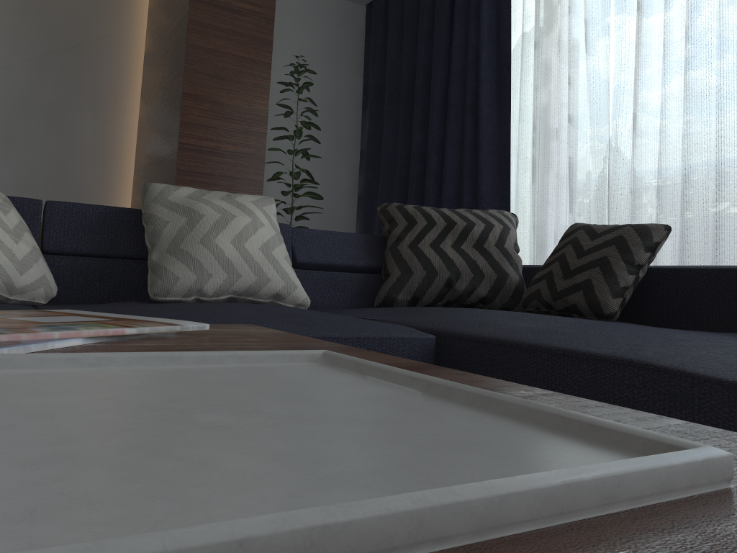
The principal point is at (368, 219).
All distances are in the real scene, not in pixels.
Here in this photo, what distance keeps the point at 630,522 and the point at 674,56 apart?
2981 millimetres

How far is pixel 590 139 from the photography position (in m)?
3.08

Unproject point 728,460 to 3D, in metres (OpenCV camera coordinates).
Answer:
(0.12, 0.08, 0.22)

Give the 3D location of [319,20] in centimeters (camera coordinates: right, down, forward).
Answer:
(-36, -149, 474)

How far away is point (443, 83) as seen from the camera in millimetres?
4015

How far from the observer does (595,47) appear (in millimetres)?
3125

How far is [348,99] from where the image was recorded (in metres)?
4.83

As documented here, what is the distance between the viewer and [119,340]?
1.92 ft

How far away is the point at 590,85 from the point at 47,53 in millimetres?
3158

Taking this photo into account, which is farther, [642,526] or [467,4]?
[467,4]

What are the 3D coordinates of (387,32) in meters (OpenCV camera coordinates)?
(0.14, -1.40, 4.73)

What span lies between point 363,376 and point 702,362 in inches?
34.8

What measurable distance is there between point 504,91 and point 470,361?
7.86ft

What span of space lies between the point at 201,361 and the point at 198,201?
1.65m

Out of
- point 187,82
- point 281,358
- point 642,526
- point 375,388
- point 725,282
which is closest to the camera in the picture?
point 642,526

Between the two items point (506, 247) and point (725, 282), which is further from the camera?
point (506, 247)

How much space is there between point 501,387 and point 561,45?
126 inches

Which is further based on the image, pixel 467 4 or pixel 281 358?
pixel 467 4

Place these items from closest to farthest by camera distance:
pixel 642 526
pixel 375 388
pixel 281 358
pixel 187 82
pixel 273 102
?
pixel 642 526 < pixel 375 388 < pixel 281 358 < pixel 187 82 < pixel 273 102

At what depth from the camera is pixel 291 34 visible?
462cm

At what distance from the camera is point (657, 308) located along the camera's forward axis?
1.99 metres

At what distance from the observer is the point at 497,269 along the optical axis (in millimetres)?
2361

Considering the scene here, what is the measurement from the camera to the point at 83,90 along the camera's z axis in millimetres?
3972
